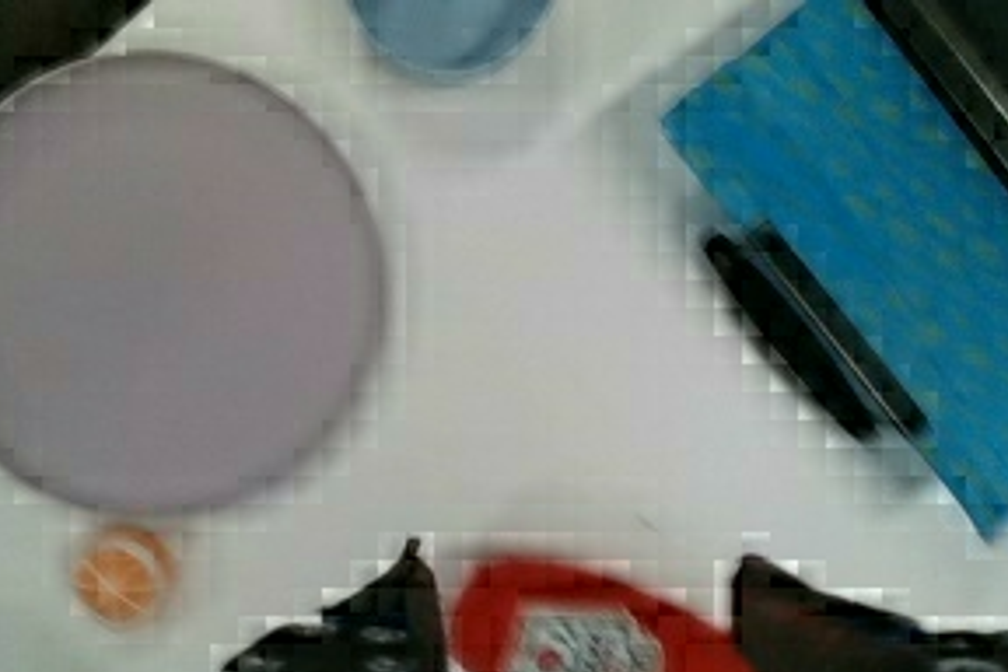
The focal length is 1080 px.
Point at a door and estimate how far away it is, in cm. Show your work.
Location: (918, 264)
Edge pixels: (844, 311), (1004, 187)
Span in pixels = √((1004 - 844)² + (311 - 187)²) = 202 px
True span ≈ 9.7 cm
Distance from the camera = focal length · true span / span in pixels = 1080 · 9.7 / 202 = 51.9 cm
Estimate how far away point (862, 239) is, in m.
0.524
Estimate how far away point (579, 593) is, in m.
0.552
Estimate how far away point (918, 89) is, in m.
0.524
